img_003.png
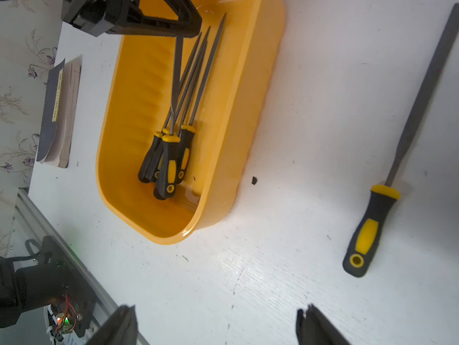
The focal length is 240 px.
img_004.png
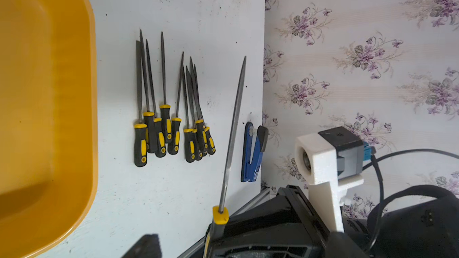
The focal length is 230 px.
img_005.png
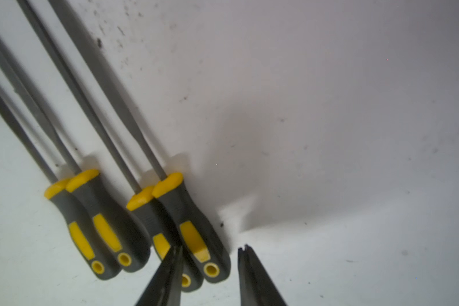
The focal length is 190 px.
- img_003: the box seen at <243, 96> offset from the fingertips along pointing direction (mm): 126
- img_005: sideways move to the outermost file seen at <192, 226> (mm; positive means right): -7
